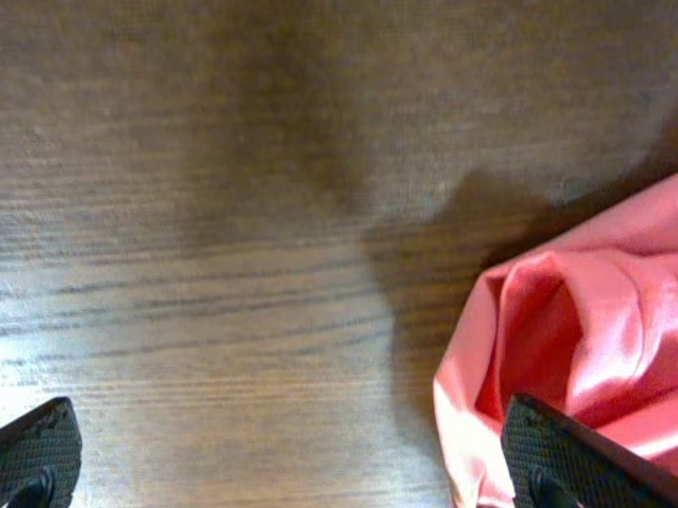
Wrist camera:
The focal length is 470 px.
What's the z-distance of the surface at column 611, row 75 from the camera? The distance between the lens and the surface at column 611, row 75 is 0.115 m.
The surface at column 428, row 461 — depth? The depth of the surface at column 428, row 461 is 0.161 m.
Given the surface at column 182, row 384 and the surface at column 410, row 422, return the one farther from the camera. Seen from the camera, of the surface at column 182, row 384 and the surface at column 410, row 422 the further one is the surface at column 410, row 422.
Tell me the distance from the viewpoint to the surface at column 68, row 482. The surface at column 68, row 482 is at a depth of 0.086 m.
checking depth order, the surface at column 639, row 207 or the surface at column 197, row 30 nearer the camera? Depth-wise, of the surface at column 639, row 207 and the surface at column 197, row 30, the nearer is the surface at column 197, row 30.
